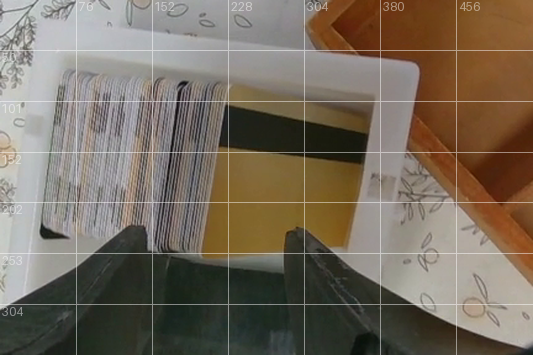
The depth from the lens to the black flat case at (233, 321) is 9.2 in.
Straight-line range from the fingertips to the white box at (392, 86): 2.5 in.
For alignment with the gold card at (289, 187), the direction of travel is right.
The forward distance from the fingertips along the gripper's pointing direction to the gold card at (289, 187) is 0.8 in.
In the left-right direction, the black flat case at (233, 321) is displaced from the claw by 0.3 in to the right.
